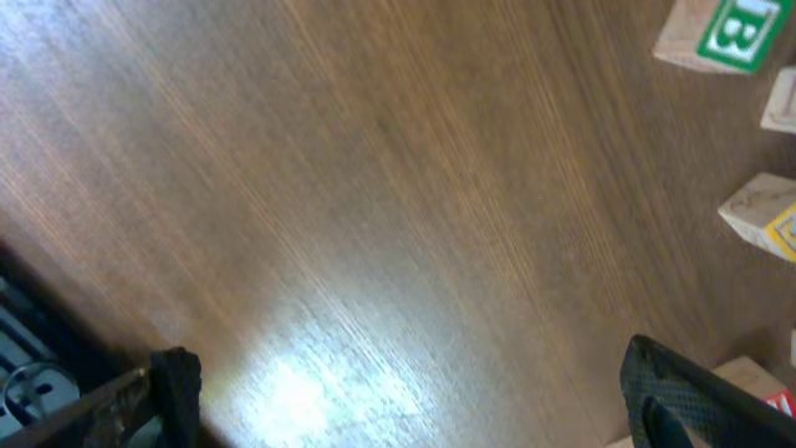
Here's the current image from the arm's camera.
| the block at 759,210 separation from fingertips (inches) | 9.0 |
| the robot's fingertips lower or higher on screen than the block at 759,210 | lower |
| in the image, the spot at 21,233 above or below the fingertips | above |
